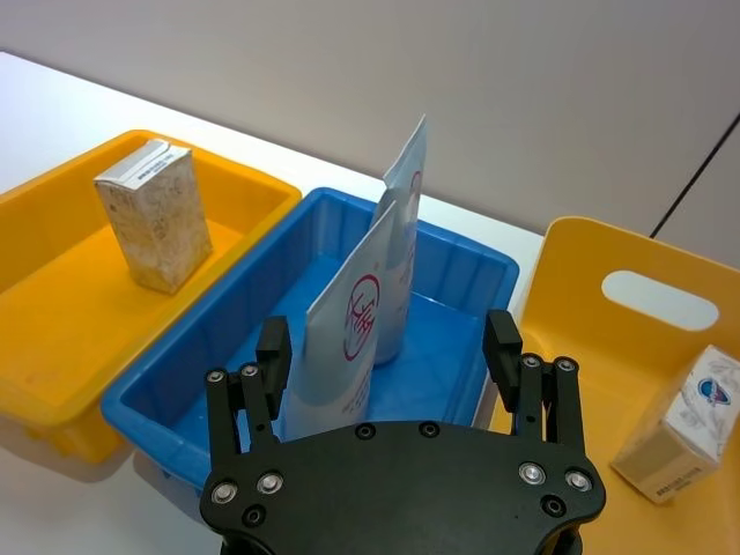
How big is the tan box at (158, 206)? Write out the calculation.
True size ~ 10.3 cm
Edges: (135, 151), (187, 276)
Size in pixels = sqrt((187 - 135)**2 + (276 - 151)**2) = 135 px
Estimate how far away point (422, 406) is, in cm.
32.6
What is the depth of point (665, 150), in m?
0.412
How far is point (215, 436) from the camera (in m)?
0.136
